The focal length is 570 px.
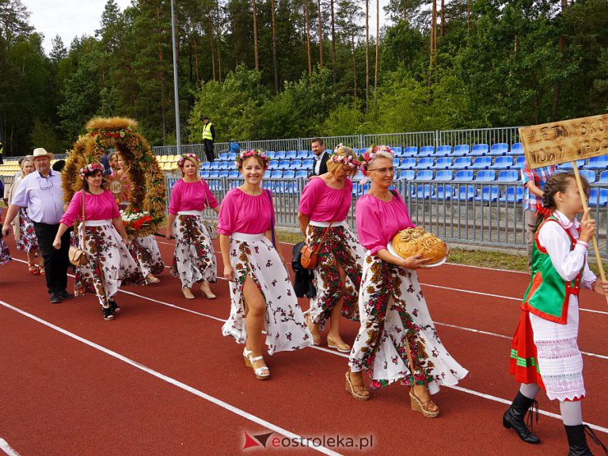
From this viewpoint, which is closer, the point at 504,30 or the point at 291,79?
the point at 504,30

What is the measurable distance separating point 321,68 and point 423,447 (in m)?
40.2

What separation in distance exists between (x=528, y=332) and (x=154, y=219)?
274 inches

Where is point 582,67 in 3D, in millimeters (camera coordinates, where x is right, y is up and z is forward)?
(13617, 7844, 27768)

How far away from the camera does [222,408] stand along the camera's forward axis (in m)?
4.79

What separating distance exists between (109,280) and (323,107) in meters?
35.1

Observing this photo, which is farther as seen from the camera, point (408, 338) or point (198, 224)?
point (198, 224)

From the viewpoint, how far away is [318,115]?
40120mm

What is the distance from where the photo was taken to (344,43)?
51636 millimetres

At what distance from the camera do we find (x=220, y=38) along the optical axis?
53576mm

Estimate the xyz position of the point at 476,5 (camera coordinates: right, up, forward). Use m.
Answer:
(7.64, 9.80, 25.08)

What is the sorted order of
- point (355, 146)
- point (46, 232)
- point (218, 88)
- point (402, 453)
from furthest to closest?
point (218, 88) > point (355, 146) > point (46, 232) > point (402, 453)

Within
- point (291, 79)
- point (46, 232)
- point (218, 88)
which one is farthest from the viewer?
point (291, 79)

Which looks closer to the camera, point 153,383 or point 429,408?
point 429,408

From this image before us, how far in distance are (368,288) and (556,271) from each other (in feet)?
4.83

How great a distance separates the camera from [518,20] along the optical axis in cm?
2443

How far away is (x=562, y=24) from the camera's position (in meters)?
25.0

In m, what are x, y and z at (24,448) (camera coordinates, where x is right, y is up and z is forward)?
(-2.07, -1.64, 4.24)

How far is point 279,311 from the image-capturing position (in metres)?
5.67

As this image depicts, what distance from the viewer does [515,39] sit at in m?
25.3

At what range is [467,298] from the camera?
817 cm

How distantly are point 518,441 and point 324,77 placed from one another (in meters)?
39.0

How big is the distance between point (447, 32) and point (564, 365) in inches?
1503
